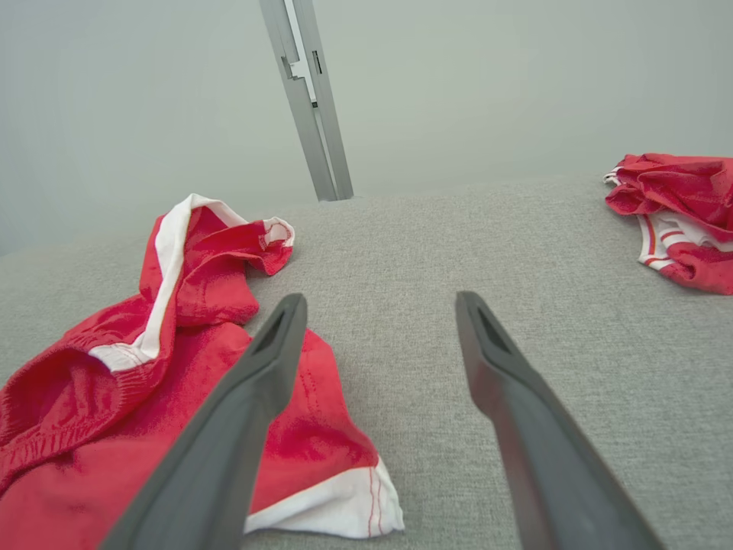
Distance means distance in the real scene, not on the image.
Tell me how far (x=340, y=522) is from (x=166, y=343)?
5.61 inches

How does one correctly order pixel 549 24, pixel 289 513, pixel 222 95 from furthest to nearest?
1. pixel 222 95
2. pixel 549 24
3. pixel 289 513

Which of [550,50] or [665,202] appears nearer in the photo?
[665,202]

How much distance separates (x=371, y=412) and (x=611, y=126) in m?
0.670

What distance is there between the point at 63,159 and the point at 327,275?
2.735 ft

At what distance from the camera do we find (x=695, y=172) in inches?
9.35

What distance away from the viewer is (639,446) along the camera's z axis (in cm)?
16.5

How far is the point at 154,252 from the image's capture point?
275 millimetres

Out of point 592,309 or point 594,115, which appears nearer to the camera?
point 592,309

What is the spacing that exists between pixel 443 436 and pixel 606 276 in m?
0.159

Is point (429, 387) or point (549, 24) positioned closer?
point (429, 387)

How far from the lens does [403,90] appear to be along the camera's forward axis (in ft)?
2.087

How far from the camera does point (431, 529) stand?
0.156m

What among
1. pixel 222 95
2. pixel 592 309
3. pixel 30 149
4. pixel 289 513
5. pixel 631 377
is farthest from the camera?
pixel 30 149

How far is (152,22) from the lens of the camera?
620 mm

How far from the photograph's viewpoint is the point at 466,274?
0.275 meters

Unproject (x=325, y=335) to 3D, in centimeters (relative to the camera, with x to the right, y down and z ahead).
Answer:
(-2.7, 4.0, 25.0)

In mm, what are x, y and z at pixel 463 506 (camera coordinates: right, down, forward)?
(42, 99, 160)

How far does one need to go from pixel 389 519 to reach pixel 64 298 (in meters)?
0.379

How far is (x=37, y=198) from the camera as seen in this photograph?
2.844 ft

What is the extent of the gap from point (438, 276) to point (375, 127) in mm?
483

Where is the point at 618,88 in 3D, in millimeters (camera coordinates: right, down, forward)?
(402, -296, 587)

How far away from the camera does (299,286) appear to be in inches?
11.79
